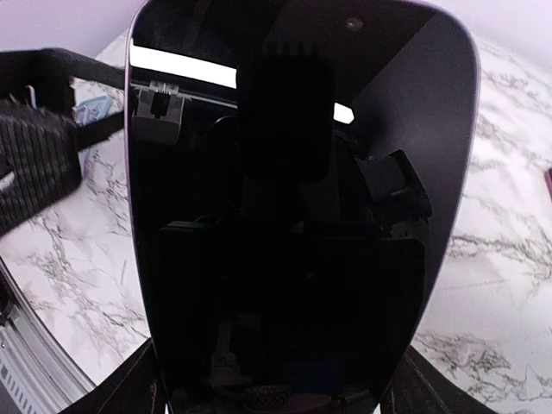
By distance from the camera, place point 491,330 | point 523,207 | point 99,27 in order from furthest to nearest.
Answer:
point 99,27 > point 523,207 > point 491,330

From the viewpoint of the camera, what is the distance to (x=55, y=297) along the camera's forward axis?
0.925ft

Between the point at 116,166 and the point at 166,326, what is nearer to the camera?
the point at 166,326

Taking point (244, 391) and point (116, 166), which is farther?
point (116, 166)

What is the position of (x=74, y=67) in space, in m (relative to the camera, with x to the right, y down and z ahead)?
(-0.104, -0.074, 0.125)

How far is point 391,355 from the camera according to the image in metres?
0.075

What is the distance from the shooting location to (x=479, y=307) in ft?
0.715

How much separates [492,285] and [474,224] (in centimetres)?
6.5

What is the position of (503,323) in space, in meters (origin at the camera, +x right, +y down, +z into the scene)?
(0.222, 0.113, 0.205)

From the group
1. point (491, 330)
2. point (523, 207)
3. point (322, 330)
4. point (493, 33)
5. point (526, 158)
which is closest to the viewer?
point (322, 330)

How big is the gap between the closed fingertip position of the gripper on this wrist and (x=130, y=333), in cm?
22.5

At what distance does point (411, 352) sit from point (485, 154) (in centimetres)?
31.2

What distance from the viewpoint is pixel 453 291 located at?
23.0 centimetres

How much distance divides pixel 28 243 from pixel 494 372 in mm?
574

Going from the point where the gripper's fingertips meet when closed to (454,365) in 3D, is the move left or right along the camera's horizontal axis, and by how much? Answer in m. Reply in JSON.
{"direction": "right", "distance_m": 0.163}

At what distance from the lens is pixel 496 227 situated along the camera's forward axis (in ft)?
0.810

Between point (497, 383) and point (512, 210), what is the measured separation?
182 millimetres

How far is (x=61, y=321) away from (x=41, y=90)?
0.269 m

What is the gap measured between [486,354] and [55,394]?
17.76 inches

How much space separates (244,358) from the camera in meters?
0.073

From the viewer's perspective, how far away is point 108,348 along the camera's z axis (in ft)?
0.820

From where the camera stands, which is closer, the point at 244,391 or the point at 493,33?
the point at 244,391

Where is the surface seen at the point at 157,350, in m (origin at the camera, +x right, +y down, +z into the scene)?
(-0.034, 0.044, 0.078)

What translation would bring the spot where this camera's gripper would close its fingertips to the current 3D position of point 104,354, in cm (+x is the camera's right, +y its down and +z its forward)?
(-16.9, 10.2, 15.3)

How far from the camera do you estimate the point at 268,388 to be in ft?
0.244

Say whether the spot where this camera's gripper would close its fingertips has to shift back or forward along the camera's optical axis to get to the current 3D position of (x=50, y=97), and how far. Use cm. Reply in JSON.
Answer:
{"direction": "forward", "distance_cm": 3.5}

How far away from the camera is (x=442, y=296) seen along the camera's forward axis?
23.0cm
